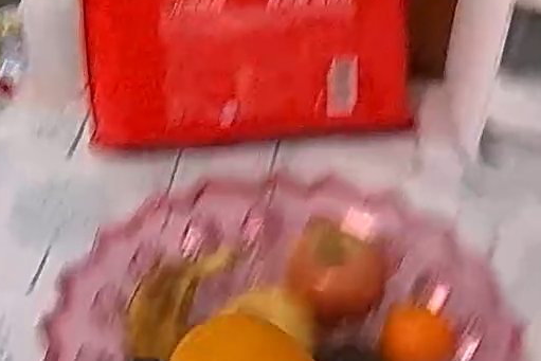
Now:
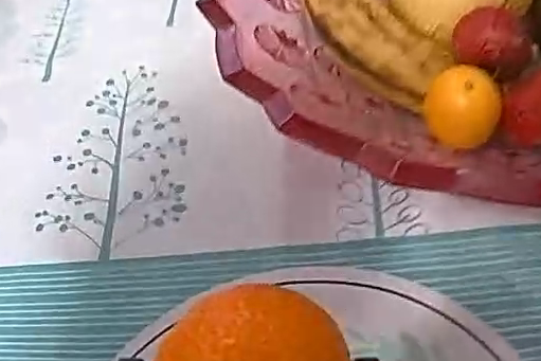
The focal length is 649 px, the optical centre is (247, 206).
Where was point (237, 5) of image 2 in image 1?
[68, 326]
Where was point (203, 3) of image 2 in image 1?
[44, 318]
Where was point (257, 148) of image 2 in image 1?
out of view
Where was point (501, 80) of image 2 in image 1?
out of view
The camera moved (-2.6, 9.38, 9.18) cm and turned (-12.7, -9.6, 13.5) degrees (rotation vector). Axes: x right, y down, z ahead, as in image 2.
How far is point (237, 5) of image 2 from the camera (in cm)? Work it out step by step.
In image 1: (68, 326)
Lens distortion: too large to triangulate
Estimated depth: about 28.5 cm
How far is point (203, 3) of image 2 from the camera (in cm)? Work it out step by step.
In image 1: (44, 318)
Lens distortion: too large to triangulate
Estimated depth: about 27.5 cm
